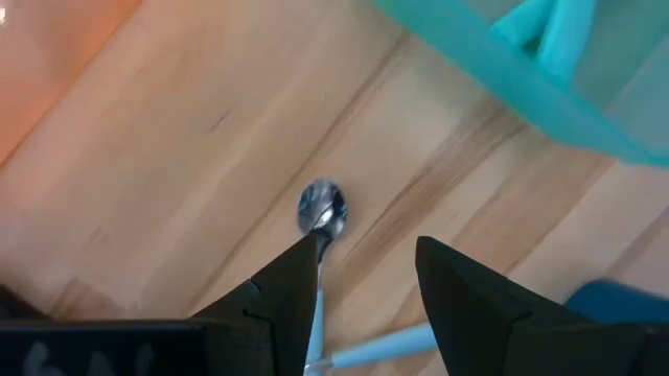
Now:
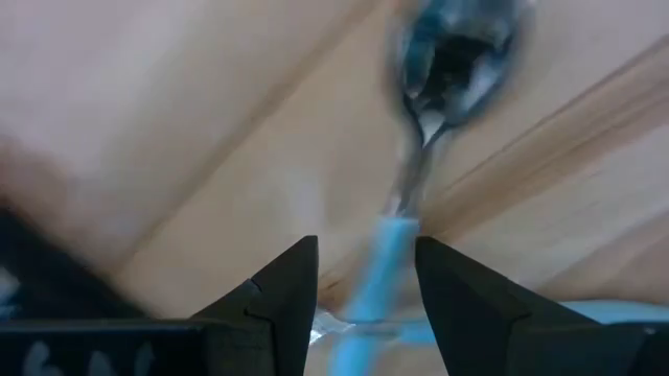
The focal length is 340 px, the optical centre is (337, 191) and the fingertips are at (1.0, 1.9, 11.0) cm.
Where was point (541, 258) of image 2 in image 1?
[383, 307]
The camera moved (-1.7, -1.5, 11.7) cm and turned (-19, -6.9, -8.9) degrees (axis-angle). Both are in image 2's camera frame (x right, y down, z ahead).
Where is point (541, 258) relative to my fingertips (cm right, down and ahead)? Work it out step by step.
Same point in image 1: (383, 307)
Lens distortion: small
Corrected for the turn = (383, 307) rotated by (19, 6.9, 8.9) degrees = (412, 200)
Parallax in x = 412 − 541 = -129 px
Pixels from centre = 412 − 337 = 75 px
Depth = (focal length × move right − pixels from centre × move ahead) ÷ parallax = (340 × (-1.7) − 75 × 11.7) ÷ (-129) = (-578 − 877.5) ÷ (-129) = -1455.5 ÷ (-129) = 11.3 cm
Right of the camera = (x − centre x) × depth ÷ focal length = (541 − 337) × 11.3 ÷ 340 = 6.8 cm
Down from the camera = (y − centre y) × depth ÷ focal length = (258 − 191) × 11.3 ÷ 340 = 2.2 cm
From the fingertips = (right, down, depth) − fingertips = (6.8, 2.2, 11.3) − (1.0, 1.9, 11.0) = (5.8, 0.3, 0.3) cm
If I closed now, would that point be between the fingertips? no
